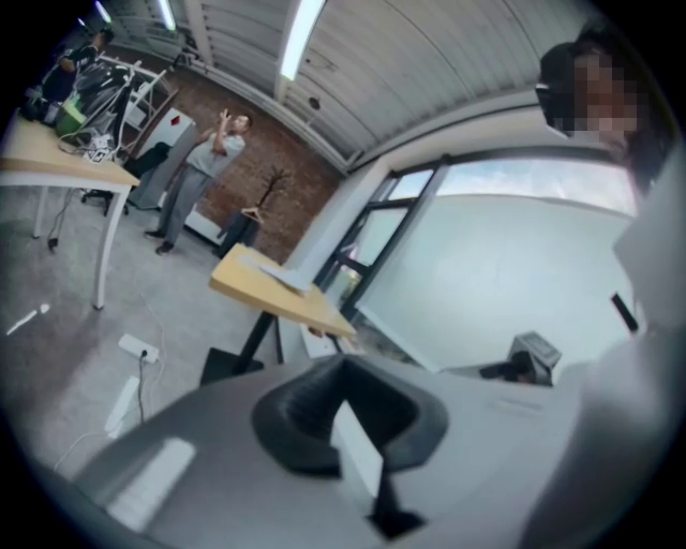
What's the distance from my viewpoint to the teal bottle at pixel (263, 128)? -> not in this picture
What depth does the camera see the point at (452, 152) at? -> approx. 1.45 m
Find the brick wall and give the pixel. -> (268, 151)
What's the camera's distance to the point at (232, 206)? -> approx. 2.16 m
